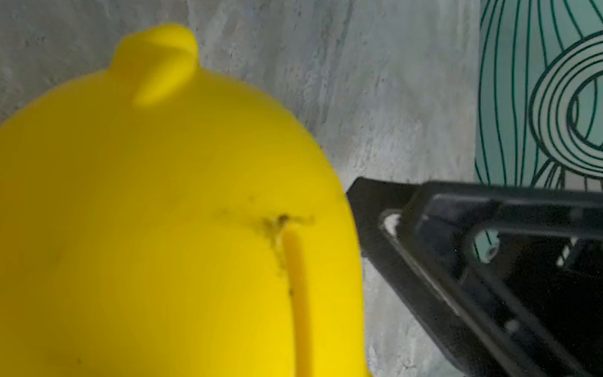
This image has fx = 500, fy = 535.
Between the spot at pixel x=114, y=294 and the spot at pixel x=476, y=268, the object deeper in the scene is the spot at pixel x=476, y=268.
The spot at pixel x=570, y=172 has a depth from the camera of fifty-five centimetres.
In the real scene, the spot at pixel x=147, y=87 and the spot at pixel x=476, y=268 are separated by nine centimetres, point to point.
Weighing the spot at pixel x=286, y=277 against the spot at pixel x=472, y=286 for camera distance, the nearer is the spot at pixel x=286, y=277.
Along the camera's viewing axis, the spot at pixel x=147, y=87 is ten centimetres out.
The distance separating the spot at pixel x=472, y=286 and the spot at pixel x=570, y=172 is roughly forty-five centimetres.
